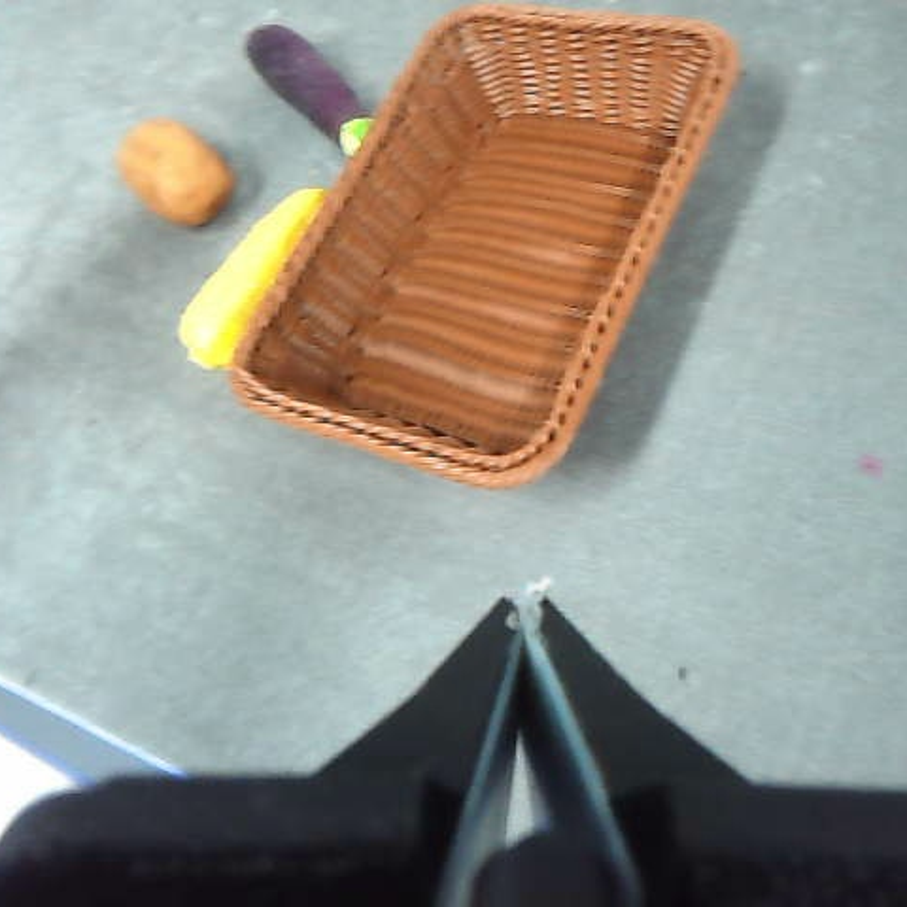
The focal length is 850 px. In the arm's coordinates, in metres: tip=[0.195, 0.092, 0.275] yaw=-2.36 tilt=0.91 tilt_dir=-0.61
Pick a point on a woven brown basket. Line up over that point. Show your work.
Woven brown basket: pixel (441, 320)
Spot straight below the gripper: (669, 818)
Offset right in the picture ~ -0.113 m
Offset up in the picture ~ 0.270 m
Picture right, in the arm's axes = (cos(yaw), sin(yaw)) = (cos(-2.36), sin(-2.36)) = (-0.710, -0.704)
Picture up, in the arm's axes = (-sin(yaw), cos(yaw)) = (0.704, -0.710)
Move = offset right * picture right + offset up * picture up = -0.113 * (-0.710, -0.704) + 0.270 * (0.704, -0.710) = (0.270, -0.112) m
New position = tip + move = (0.195, 0.092) + (0.270, -0.112) = (0.465, -0.020) m
Distance to move = sqrt(0.270**2 + (-0.112)**2) = 0.292 m
Already lined up (within 0.02 m)? 0.292 >= 0.02, so no
